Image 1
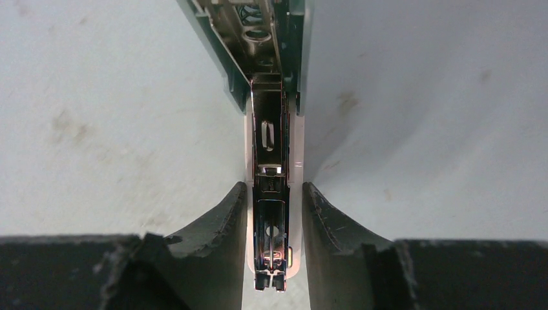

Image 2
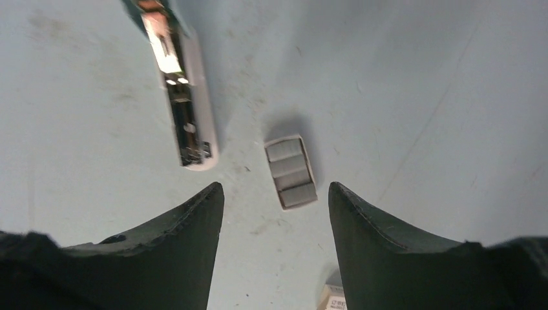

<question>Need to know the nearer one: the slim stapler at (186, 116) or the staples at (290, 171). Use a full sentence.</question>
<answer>Of the slim stapler at (186, 116) and the staples at (290, 171), the one in front from the camera's view is the slim stapler.</answer>
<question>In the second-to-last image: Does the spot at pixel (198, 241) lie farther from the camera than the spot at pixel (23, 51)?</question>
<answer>Nope.</answer>
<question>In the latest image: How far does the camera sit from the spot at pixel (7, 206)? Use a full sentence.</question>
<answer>The estimated depth of the spot at pixel (7, 206) from the camera is 218 mm.</answer>
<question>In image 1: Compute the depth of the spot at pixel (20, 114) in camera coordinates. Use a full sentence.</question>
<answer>In camera coordinates, the spot at pixel (20, 114) has a depth of 146 mm.</answer>
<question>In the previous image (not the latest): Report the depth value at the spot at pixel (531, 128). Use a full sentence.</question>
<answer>The spot at pixel (531, 128) has a depth from the camera of 145 mm.</answer>
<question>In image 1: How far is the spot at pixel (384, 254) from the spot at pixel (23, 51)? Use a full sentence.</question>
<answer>Measured in 3D, the distance from the spot at pixel (384, 254) to the spot at pixel (23, 51) is 188 mm.</answer>
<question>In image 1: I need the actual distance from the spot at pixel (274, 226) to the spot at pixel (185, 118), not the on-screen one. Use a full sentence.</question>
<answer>The spot at pixel (185, 118) lies at a distance from the spot at pixel (274, 226) of about 72 mm.</answer>
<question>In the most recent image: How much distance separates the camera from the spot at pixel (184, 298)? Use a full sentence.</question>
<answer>The estimated depth of the spot at pixel (184, 298) from the camera is 87 mm.</answer>
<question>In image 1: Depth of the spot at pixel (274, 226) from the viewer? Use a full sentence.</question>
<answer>Looking through the camera, the spot at pixel (274, 226) is about 131 mm away.</answer>
